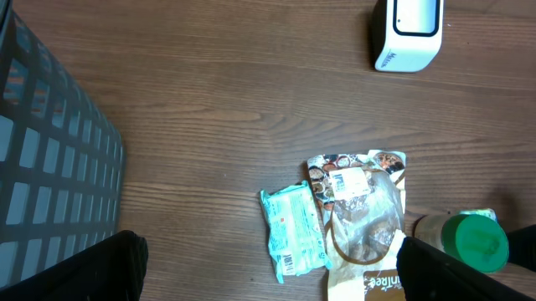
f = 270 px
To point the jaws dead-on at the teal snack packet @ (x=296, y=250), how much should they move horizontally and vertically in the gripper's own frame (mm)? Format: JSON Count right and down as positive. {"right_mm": 37, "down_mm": 204}
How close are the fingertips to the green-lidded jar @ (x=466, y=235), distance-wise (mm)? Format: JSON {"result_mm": 330}
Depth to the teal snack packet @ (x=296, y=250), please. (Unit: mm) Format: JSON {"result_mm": 360}
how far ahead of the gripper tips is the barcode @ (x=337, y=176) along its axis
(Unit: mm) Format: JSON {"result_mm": 251}
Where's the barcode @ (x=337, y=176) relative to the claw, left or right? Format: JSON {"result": "right"}
